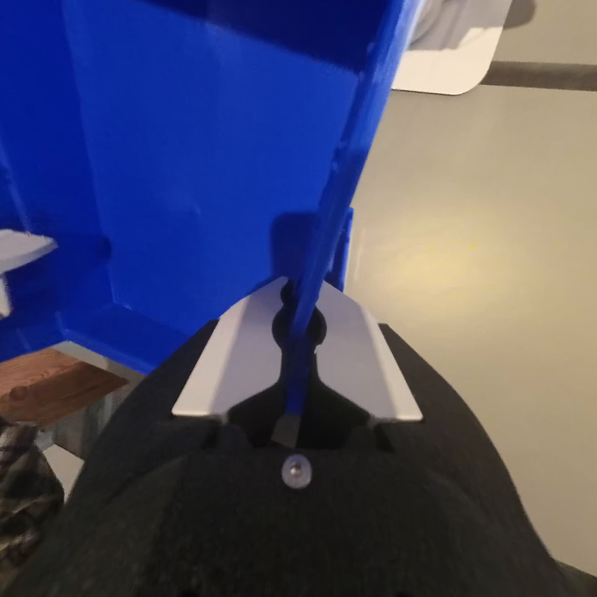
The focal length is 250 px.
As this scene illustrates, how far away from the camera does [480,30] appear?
285mm

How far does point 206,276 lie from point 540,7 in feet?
1.489

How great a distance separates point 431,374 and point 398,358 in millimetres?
10

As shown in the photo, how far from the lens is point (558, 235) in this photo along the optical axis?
0.298m

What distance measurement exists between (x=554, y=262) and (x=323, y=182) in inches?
13.05

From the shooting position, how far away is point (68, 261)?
0.637 ft

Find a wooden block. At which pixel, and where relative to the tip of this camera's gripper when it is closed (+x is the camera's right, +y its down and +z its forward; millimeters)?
[48, 387], offset (-662, 246, 520)

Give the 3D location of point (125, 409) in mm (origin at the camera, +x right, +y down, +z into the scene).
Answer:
(-44, 28, 64)

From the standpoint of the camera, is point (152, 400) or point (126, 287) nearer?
point (152, 400)

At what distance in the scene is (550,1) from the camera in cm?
26.8

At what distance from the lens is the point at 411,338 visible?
0.363 metres

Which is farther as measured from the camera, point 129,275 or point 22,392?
point 22,392

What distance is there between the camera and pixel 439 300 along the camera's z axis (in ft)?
1.132

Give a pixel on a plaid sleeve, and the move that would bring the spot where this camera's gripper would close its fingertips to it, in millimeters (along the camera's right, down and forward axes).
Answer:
(19, 468), offset (-365, 232, 184)

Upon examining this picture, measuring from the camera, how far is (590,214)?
0.287m

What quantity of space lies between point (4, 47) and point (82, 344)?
19.2 centimetres

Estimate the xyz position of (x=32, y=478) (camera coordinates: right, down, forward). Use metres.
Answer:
(-0.358, 0.243, 0.337)

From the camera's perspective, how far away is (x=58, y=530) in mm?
44

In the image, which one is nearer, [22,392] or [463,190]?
[463,190]
